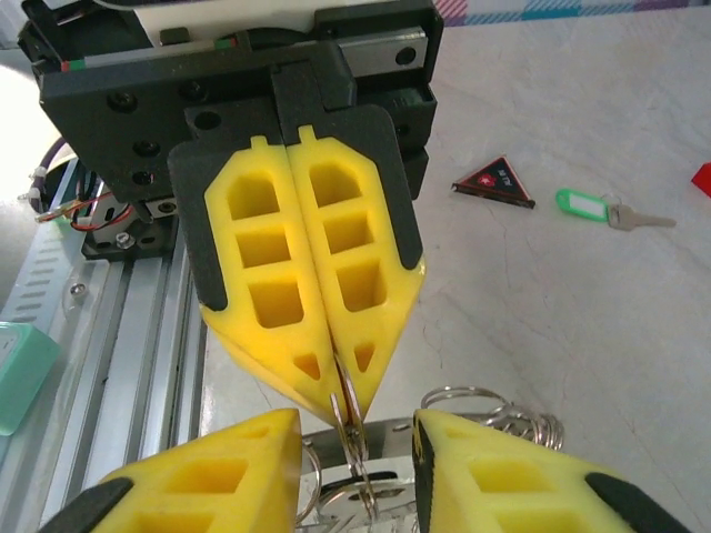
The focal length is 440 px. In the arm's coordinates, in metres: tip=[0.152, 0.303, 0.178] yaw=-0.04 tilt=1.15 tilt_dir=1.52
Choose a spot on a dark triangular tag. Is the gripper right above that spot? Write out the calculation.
Dark triangular tag: pixel (494, 183)
Spot straight below the gripper: (357, 432)
Error right in the picture: about 0.125 m
Error up in the picture: about 0.262 m
Picture right, in the arm's axes = (cos(yaw), sin(yaw)) = (cos(-0.04), sin(-0.04)) = (0.999, -0.040)
Picture up, in the arm's axes = (-sin(yaw), cos(yaw)) = (0.040, 0.999)
Move = error right * picture right + error up * picture up = 0.125 * (0.999, -0.040) + 0.262 * (0.040, 0.999) = (0.135, 0.257) m
New position = tip + move = (0.152, 0.303) + (0.135, 0.257) = (0.287, 0.560) m
Distance to move = sqrt(0.135^2 + 0.257^2) = 0.290 m
Lined up (within 0.02 m)? 0.290 >= 0.02, so no
